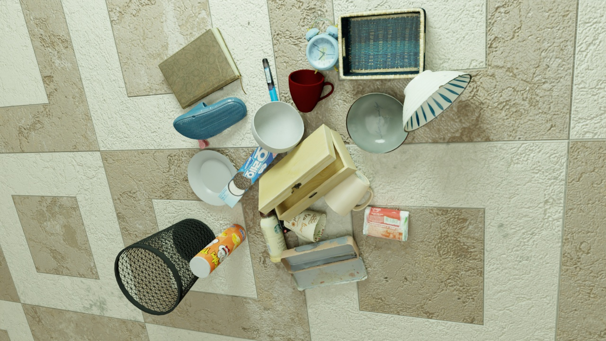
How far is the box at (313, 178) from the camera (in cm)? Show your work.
Opposite edges: (259, 210), (345, 145)
Real size across the view ≈ 27.5 cm
Size in pixels = sqrt((345 - 259)^2 + (210 - 145)^2) = 108 px
Focal length ≈ 430 px
Distance = focal length * real size / size in pixels = 430 * 27.5 / 108 = 109.5 cm
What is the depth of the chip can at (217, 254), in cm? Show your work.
Opposite edges: (193, 273), (242, 226)
Real size across the view ≈ 19.4 cm
Size in pixels = sqrt((242 - 193)^2 + (273 - 226)^2) = 68 px
Distance = focal length * real size / size in pixels = 430 * 19.4 / 68 = 122.7 cm
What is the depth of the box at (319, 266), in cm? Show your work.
Opposite edges: (284, 266), (359, 250)
Real size across the view ≈ 21.4 cm
Size in pixels = sqrt((359 - 284)^2 + (266 - 250)^2) = 77 px
Distance = focal length * real size / size in pixels = 430 * 21.4 / 77 = 119.5 cm
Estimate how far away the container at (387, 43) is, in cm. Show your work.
Opposite edges: (339, 43), (424, 43)
Real size across the view ≈ 19.3 cm
Size in pixels = 424 - 339 = 85 px
Distance = focal length * real size / size in pixels = 430 * 19.3 / 85 = 97.6 cm
